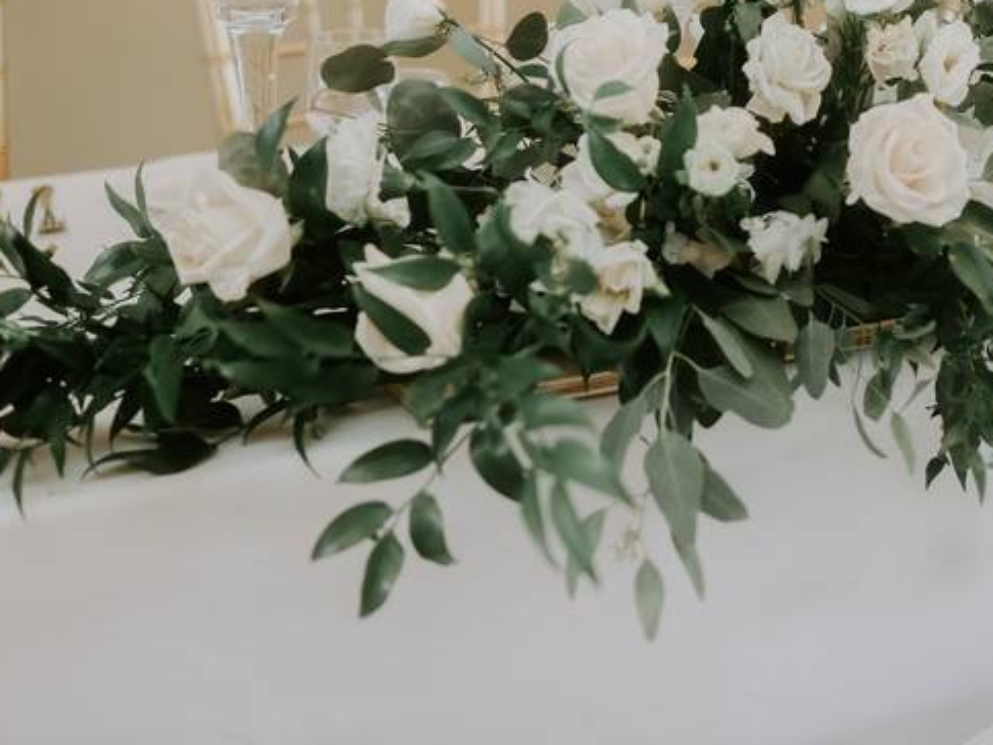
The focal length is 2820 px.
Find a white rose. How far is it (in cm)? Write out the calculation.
Location: (222, 232)
Edge pixels: (154, 195), (286, 265)
Apparent size = √((286 − 154)² + (265 − 195)²) = 149 px
Actual size ≈ 7.7 cm
Distance = focal length × actual size ÷ apparent size = 2820 × 7.7 ÷ 149 = 145.7 cm
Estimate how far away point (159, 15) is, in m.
4.110
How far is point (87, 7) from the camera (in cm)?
405.0
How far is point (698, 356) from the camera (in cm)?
149.0
